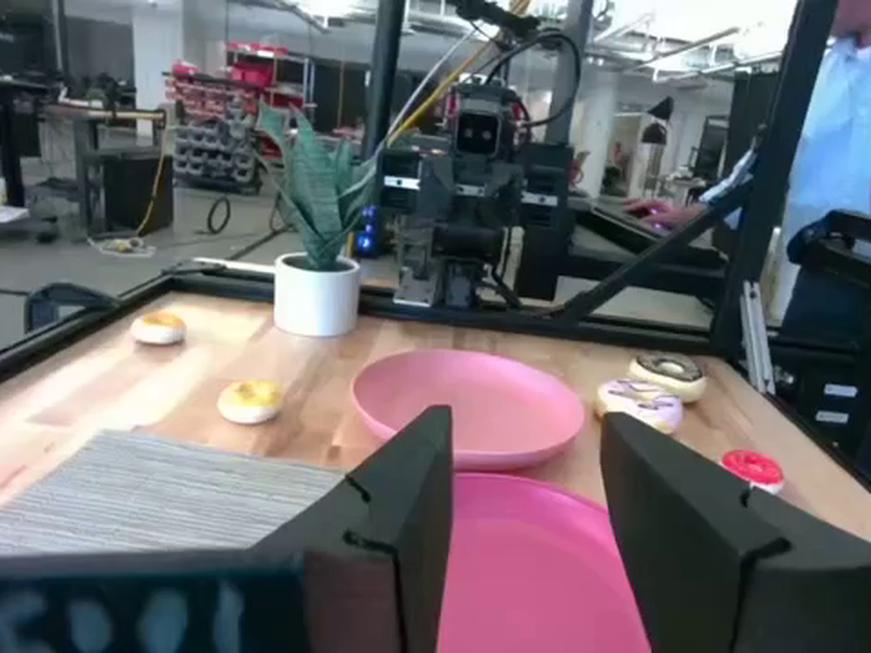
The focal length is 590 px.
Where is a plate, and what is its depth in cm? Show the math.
Pixel: (519, 414)
Endpoints: (360, 409), (583, 409)
Span in the image = 583 - 360 = 223 px
Real span ≈ 20.9 cm
Depth = focal length * real span / span in the image = 590 * 20.9 / 223 = 55.3 cm
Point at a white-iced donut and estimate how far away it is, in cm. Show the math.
Pixel: (636, 398)
Endpoints: (597, 392), (681, 414)
Span in the image = sqrt((681 - 597)^2 + (414 - 392)^2) = 87 px
Real span ≈ 8.9 cm
Depth = focal length * real span / span in the image = 590 * 8.9 / 87 = 60.4 cm
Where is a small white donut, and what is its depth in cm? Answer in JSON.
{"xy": [156, 327], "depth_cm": 62.8}
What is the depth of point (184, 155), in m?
4.658
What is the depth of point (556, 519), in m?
0.412
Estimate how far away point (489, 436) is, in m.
0.530
